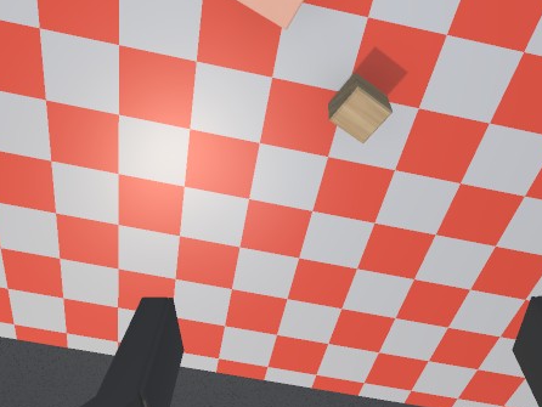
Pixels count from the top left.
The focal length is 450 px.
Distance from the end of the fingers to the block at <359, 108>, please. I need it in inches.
approx. 6.2 inches

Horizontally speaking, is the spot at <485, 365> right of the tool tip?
yes

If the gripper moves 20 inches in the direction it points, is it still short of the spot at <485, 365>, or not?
no

